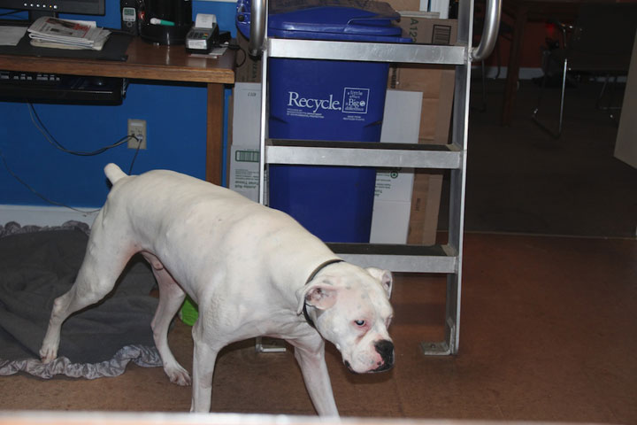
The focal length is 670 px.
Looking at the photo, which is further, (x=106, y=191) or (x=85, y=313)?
(x=106, y=191)

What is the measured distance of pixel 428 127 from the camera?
3129mm

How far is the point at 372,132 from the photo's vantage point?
2.66 metres

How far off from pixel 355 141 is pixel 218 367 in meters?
0.98

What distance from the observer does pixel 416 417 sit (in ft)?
7.04

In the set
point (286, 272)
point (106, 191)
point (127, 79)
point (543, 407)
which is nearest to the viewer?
point (286, 272)

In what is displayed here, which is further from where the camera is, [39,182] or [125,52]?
[39,182]

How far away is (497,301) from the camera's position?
2914 mm

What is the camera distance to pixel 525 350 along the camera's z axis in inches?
101

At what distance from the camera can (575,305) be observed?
9.57 ft

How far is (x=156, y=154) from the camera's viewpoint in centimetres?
320

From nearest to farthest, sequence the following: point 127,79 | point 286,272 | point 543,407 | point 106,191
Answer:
point 286,272, point 543,407, point 127,79, point 106,191

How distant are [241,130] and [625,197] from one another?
2585 millimetres

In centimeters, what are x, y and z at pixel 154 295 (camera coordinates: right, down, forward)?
(-68, 34, 279)

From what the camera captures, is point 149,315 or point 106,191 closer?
point 149,315

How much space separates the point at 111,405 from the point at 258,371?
0.51m

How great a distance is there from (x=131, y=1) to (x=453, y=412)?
6.72 ft

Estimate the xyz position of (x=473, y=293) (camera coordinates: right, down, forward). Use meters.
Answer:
(0.69, 0.36, 2.97)

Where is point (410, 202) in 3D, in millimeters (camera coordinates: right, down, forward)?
(430, -48, 3160)

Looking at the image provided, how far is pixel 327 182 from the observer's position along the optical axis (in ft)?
8.79

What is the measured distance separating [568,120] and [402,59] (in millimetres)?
4136

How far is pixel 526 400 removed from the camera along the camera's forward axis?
7.41ft

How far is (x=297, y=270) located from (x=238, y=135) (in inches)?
63.2
